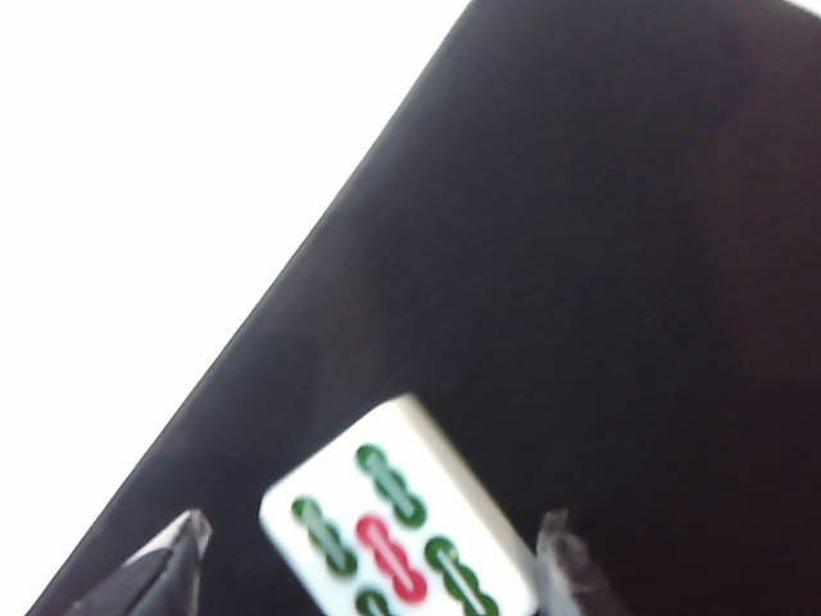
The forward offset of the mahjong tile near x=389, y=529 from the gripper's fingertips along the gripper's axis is 6 millimeters.
